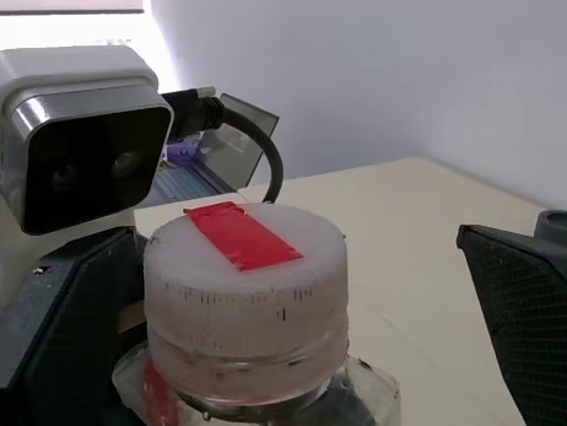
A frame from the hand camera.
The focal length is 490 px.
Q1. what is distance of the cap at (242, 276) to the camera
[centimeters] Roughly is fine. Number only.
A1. 8

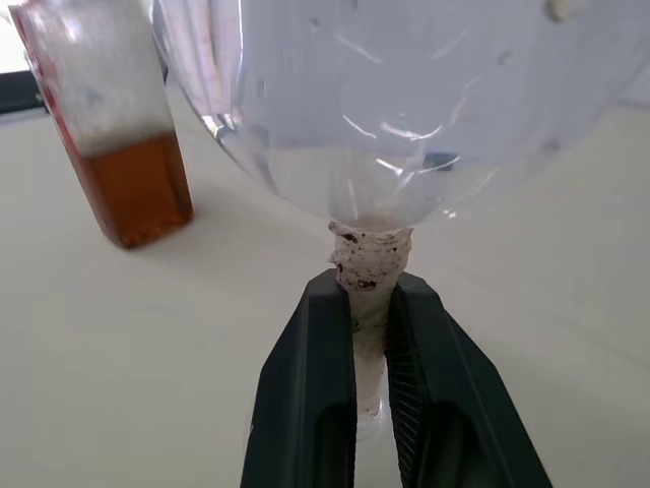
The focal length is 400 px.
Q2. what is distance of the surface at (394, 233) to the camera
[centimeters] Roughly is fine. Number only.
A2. 7

